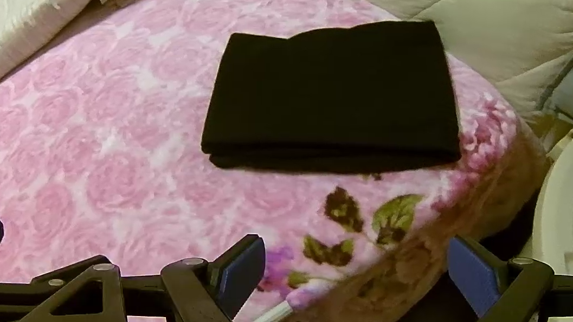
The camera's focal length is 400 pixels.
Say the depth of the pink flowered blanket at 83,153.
Approx. 23.4 inches.
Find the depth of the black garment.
Approx. 22.3 inches.
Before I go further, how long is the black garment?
Approx. 14.2 inches.
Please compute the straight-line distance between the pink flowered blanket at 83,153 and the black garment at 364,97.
Approx. 19.1 inches.
